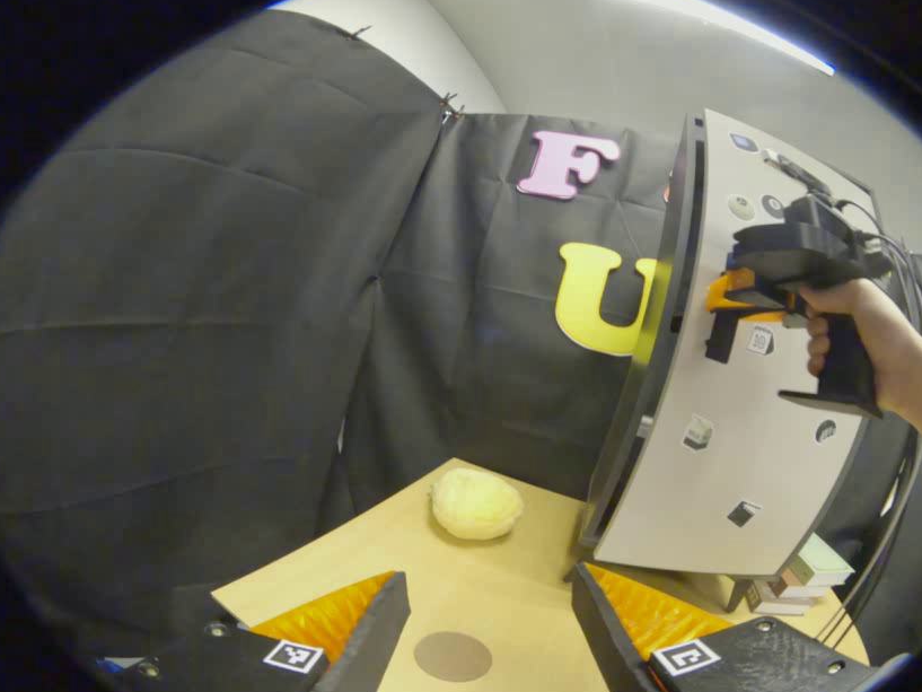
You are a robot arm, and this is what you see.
**i need the depth for the round brown coaster
A) 25.9 centimetres B) 17.9 centimetres C) 37.5 centimetres D) 54.4 centimetres**
C

**How wide must the gripper open to fit around the pale yellow fluffy ball?
A) 27.9 centimetres B) 18.9 centimetres C) 12.8 centimetres D) 41.1 centimetres**
B

